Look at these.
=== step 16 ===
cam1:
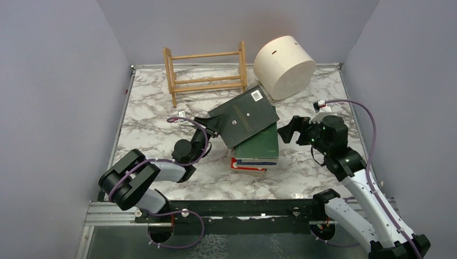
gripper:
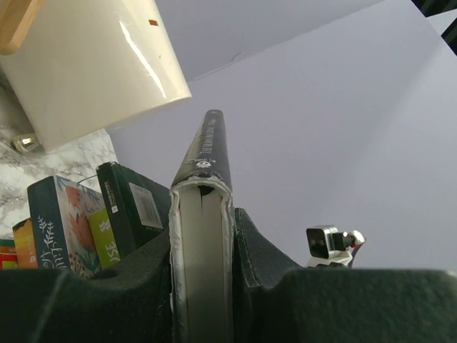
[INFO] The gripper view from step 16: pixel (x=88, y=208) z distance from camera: 0.22m
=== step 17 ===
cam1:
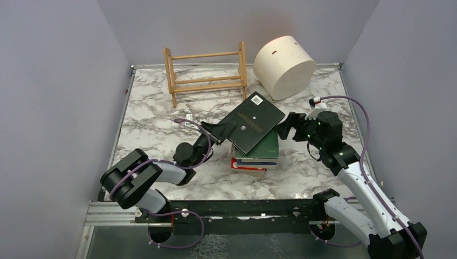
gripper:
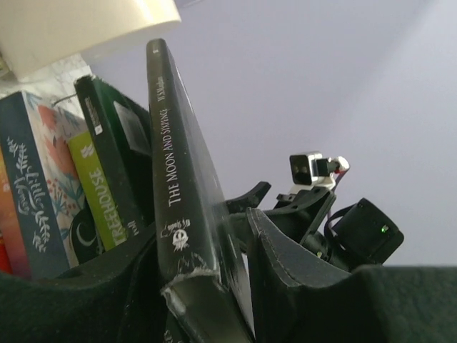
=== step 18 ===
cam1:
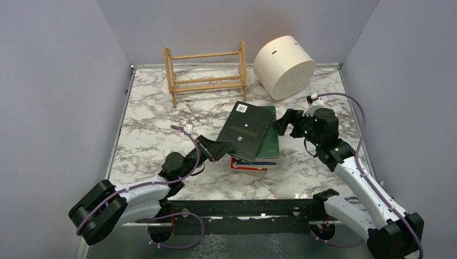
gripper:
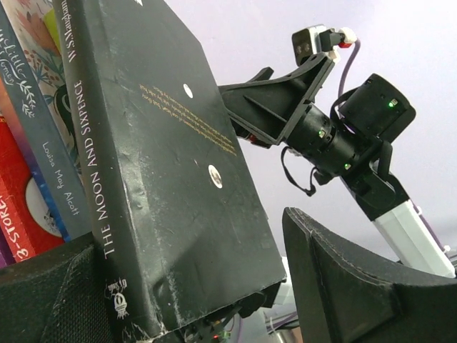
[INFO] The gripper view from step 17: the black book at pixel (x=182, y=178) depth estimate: 0.10m
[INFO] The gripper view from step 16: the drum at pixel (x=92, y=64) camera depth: 0.38m
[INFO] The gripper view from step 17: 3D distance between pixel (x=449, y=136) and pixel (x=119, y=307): 0.88m
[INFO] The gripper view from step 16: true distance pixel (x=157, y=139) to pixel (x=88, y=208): 0.66m
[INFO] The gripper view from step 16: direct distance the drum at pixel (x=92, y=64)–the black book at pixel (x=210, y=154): 0.34m
